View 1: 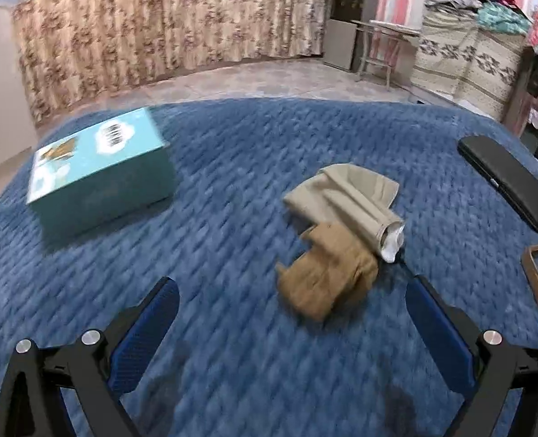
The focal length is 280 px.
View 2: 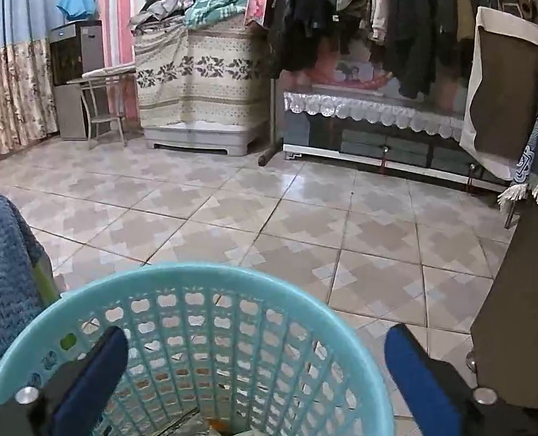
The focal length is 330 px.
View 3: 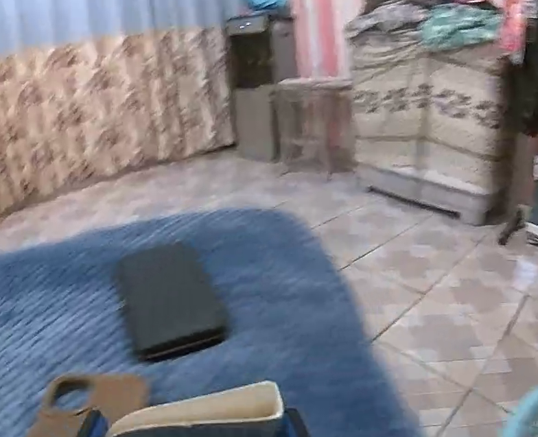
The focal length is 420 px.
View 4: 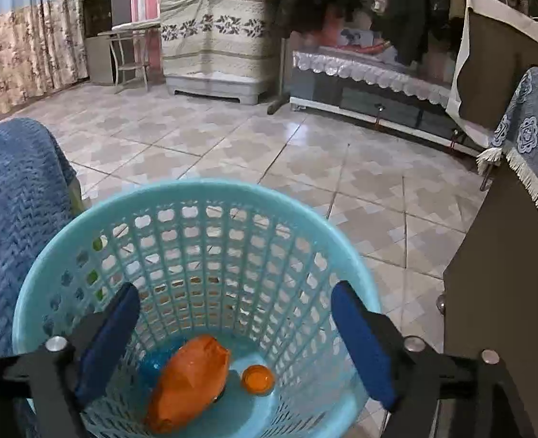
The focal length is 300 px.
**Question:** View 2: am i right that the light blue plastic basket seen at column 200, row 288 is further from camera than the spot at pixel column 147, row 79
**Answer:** no

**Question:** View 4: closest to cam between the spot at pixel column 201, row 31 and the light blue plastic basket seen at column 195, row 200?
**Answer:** the light blue plastic basket seen at column 195, row 200

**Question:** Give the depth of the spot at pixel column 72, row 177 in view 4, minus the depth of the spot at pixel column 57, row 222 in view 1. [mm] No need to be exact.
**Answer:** 331 millimeters

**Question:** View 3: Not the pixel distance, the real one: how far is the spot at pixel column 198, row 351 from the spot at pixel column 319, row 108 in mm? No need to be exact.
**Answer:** around 2544 millimeters

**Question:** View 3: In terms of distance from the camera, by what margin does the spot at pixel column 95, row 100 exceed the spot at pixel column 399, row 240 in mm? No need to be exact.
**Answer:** around 763 millimeters

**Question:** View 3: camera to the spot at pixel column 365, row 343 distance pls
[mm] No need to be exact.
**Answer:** around 313 millimeters

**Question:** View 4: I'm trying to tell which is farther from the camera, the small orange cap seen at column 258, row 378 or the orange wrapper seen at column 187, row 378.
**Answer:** the small orange cap

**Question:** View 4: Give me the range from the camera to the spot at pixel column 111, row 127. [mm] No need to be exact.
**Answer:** around 1515 millimeters

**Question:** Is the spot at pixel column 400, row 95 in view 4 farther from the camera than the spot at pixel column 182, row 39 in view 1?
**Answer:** no

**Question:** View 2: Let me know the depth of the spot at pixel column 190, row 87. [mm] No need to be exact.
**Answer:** around 1806 millimeters

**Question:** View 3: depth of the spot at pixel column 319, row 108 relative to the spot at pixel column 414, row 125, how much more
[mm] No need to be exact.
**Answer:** around 756 millimeters

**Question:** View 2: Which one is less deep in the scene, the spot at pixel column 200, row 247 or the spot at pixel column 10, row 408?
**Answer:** the spot at pixel column 10, row 408

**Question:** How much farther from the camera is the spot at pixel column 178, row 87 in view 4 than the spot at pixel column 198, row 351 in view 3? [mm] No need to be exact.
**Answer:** 1628 millimeters

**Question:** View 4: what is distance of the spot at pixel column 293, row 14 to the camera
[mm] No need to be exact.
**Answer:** around 1347 millimeters

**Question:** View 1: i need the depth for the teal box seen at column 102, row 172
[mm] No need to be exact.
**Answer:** around 157 millimeters

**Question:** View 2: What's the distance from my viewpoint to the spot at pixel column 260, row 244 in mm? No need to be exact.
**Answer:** around 1174 millimeters

